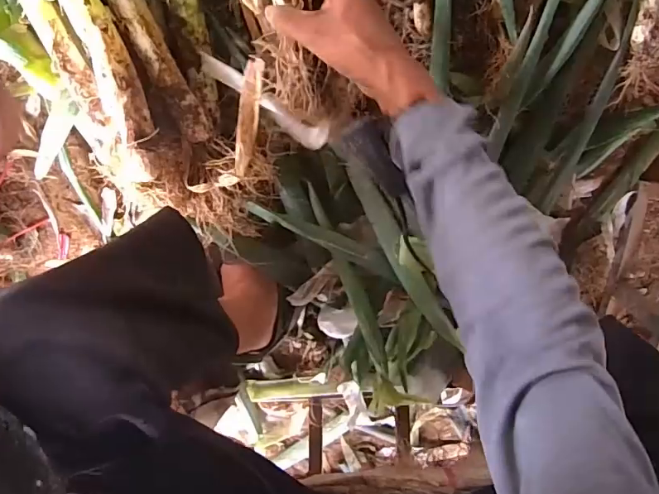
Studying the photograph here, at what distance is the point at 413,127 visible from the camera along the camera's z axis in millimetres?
371

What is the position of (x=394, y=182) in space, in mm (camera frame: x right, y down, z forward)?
(55, -53, 425)

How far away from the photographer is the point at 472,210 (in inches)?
14.21

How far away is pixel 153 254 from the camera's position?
428mm

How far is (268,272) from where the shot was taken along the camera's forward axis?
0.620m

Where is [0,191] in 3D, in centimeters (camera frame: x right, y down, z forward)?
(-45.4, -6.8, 59.9)

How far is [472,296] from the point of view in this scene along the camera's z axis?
0.376m

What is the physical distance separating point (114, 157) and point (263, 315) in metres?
0.259

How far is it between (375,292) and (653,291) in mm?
524

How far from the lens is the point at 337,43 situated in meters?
0.380

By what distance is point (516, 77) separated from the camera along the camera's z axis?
533mm

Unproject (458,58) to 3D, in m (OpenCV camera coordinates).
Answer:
(0.150, -0.204, 0.530)

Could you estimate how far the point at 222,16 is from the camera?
541 mm

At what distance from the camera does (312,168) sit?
581 millimetres

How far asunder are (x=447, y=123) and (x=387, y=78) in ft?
0.193
